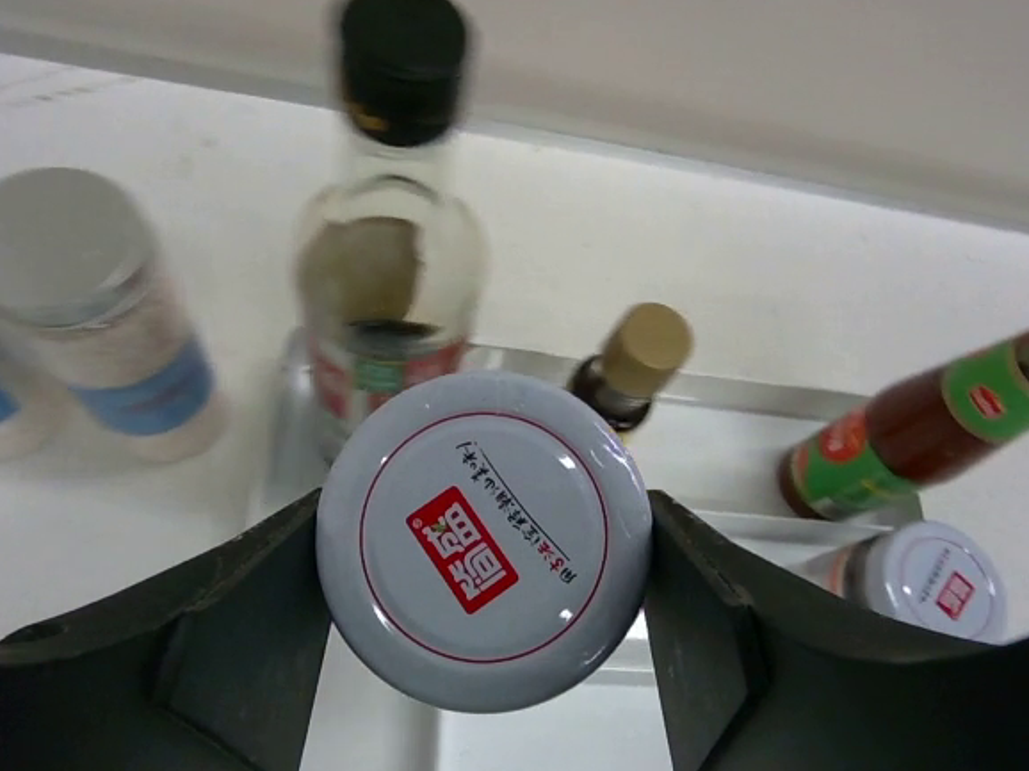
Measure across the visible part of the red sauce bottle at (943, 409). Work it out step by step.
Actual span ~ 4.5 cm
Edges: (926, 371), (969, 465)
Span in pixels = sqrt((969 - 926)**2 + (465 - 371)**2) = 103 px
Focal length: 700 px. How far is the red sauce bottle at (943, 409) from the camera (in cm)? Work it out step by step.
Depth = focal length * actual span / span in pixels = 700 * 4.5 / 103 = 30.6 cm
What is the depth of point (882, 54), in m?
0.45
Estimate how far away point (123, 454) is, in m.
0.35
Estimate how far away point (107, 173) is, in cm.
40.9
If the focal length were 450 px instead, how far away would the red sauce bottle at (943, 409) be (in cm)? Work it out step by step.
Depth = focal length * actual span / span in pixels = 450 * 4.5 / 103 = 19.7 cm
